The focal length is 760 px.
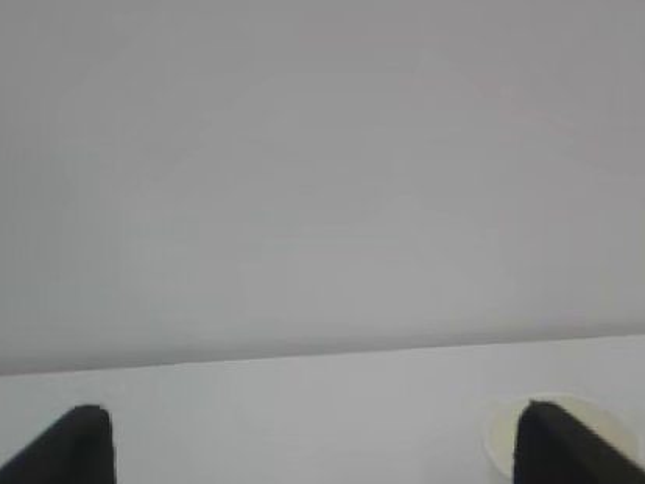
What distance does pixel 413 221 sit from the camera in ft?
2.224

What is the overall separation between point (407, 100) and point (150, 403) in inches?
13.28

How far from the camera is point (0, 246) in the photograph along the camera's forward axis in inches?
26.17

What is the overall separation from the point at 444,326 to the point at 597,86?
0.255 m

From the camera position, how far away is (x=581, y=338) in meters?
0.755

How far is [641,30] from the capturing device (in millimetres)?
603

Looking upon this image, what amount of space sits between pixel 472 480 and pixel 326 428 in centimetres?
12.4

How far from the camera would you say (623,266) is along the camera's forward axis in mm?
716

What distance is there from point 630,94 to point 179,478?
46.7 cm

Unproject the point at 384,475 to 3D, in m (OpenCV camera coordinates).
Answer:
(0.046, 0.176, 0.577)

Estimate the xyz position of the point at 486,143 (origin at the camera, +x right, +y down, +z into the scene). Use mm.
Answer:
(136, -81, 644)

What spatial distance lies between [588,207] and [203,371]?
37.4 cm

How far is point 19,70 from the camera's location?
0.589 metres

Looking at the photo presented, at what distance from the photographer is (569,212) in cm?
68.3

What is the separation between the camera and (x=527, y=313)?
0.736m

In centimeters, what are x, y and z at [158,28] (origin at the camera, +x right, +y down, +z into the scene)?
(-12.4, -16.1, 57.9)

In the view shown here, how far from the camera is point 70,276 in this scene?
2.247ft

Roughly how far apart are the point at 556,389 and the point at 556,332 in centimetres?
9.8
